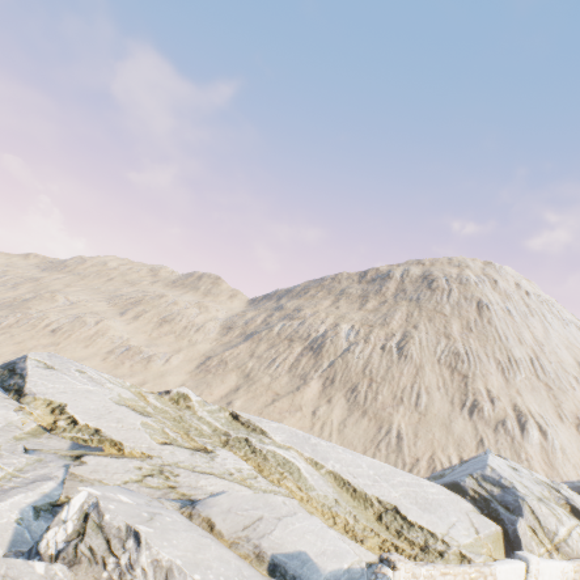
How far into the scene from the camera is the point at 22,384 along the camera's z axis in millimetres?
14776

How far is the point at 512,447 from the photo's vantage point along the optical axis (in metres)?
44.1

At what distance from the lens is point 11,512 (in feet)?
28.8

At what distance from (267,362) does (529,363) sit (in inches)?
1607

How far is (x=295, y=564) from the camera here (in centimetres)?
904

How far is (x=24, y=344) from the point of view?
66.2 m

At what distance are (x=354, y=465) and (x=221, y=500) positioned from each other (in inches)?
341

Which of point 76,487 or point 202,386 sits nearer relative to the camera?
point 76,487

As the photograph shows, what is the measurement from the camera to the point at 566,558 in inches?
634

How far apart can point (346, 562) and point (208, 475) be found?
17.7ft

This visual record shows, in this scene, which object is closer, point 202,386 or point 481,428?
point 481,428

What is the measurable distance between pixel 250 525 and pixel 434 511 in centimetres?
1029

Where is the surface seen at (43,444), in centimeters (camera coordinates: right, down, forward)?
(-701, 457, 1226)

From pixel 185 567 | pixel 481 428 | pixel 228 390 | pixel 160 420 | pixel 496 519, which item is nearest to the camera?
pixel 185 567

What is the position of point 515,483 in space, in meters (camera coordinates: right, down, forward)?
(11.64, 10.10, 19.56)

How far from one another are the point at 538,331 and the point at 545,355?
8.48 meters

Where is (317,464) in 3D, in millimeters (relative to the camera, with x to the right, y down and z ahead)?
(1161, 7244, 16337)

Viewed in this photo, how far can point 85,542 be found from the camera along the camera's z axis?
6951 mm

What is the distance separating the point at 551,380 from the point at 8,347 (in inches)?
3158

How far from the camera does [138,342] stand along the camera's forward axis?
74.8m

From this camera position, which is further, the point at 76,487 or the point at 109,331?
the point at 109,331

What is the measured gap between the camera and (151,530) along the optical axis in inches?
286

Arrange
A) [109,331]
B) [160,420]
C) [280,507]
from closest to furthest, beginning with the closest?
1. [280,507]
2. [160,420]
3. [109,331]
